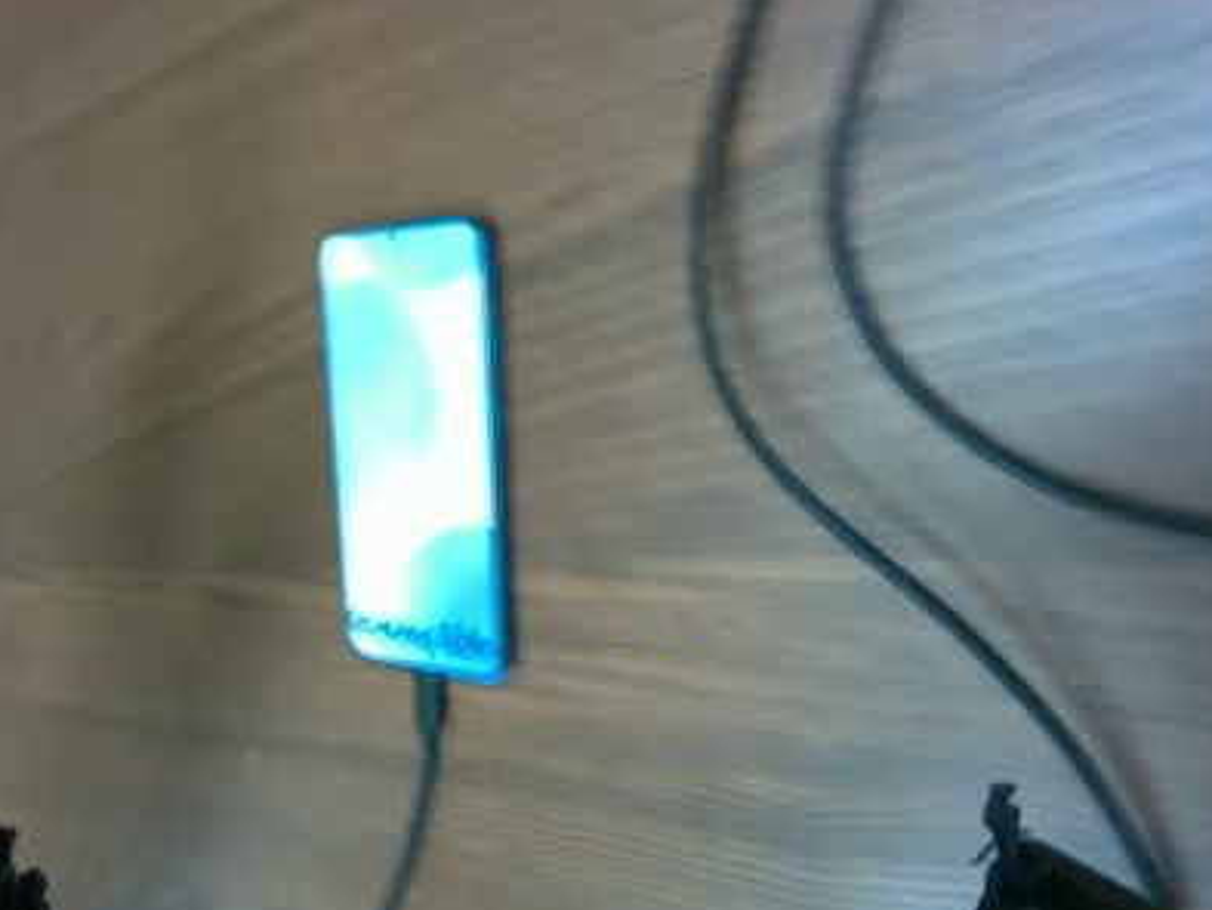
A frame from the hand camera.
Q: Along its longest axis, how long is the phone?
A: Approx. 15.6 cm
